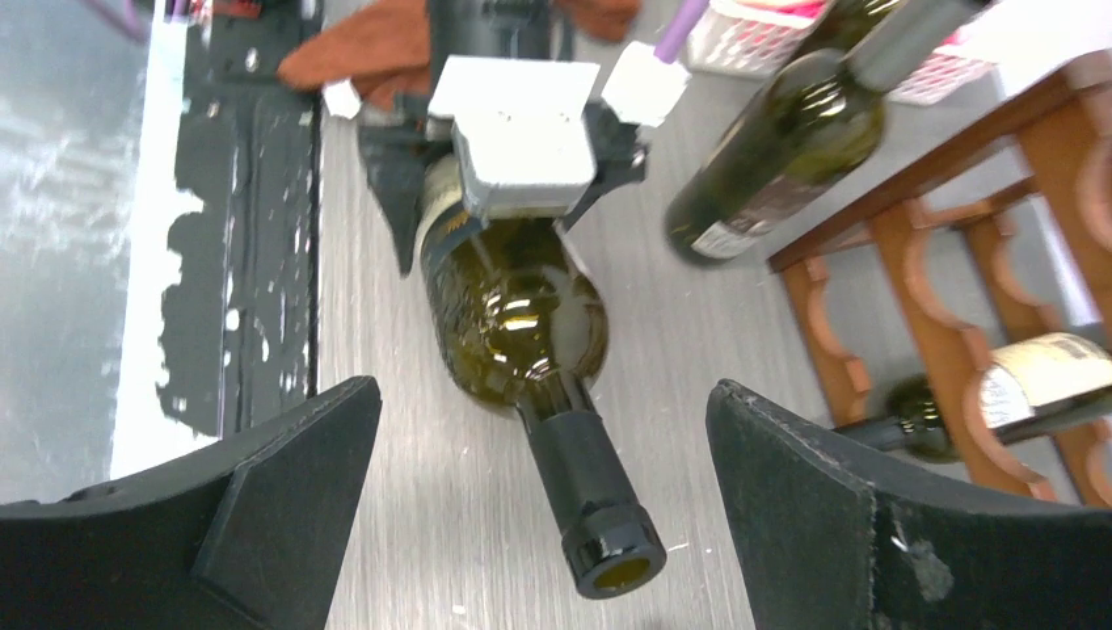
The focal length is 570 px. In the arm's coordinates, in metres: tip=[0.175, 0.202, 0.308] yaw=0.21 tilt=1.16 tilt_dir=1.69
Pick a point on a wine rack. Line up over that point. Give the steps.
Wine rack: at (1056, 118)
Going straight down, the gripper lands at: (464, 452)
Gap right in the picture: about 0.262 m
Gap up in the picture: about 0.145 m
Picture right, in the arm's axes = (cos(yaw), sin(yaw)) = (cos(0.21), sin(0.21)) = (0.978, 0.208)
Picture up, in the arm's axes = (-sin(yaw), cos(yaw)) = (-0.208, 0.978)
Move = gap right * picture right + gap up * picture up = 0.262 * (0.978, 0.208) + 0.145 * (-0.208, 0.978) = (0.226, 0.196) m
Goal = tip + move = (0.175, 0.202) + (0.226, 0.196) = (0.401, 0.398) m
Distance to move = sqrt(0.226^2 + 0.196^2) = 0.299 m
Lined up before the move (within 0.02 m)? 0.299 >= 0.02, so no
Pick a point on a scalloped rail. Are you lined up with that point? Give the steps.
Scalloped rail: at (839, 366)
Going straight down, the gripper lands at: (464, 452)
Gap right in the picture: about 0.294 m
Gap up in the picture: about 0.066 m
Picture right, in the arm's axes = (cos(yaw), sin(yaw)) = (cos(0.21), sin(0.21)) = (0.978, 0.208)
Picture up, in the arm's axes = (-sin(yaw), cos(yaw)) = (-0.208, 0.978)
Move = gap right * picture right + gap up * picture up = 0.294 * (0.978, 0.208) + 0.066 * (-0.208, 0.978) = (0.274, 0.126) m
Goal = tip + move = (0.175, 0.202) + (0.274, 0.126) = (0.449, 0.328) m
Distance to move = sqrt(0.274^2 + 0.126^2) = 0.302 m
Lined up (within 0.02 m)? 0.302 >= 0.02, so no
